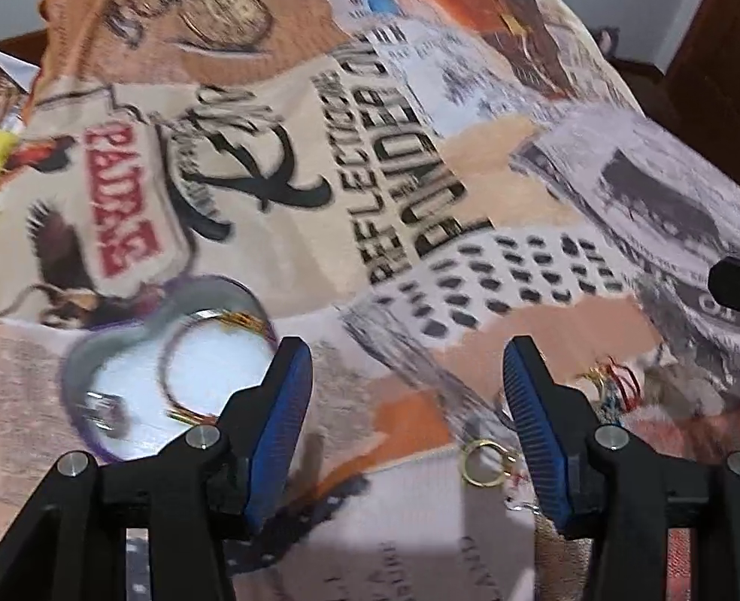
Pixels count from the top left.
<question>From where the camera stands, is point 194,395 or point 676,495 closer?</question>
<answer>Point 676,495.</answer>
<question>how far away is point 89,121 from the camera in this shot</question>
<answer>~0.367 metres.</answer>
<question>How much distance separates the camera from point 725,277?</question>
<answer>~0.128 metres.</answer>
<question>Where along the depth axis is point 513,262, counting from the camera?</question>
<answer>~0.217 metres.</answer>
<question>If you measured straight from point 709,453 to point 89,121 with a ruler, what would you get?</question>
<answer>~0.531 metres.</answer>
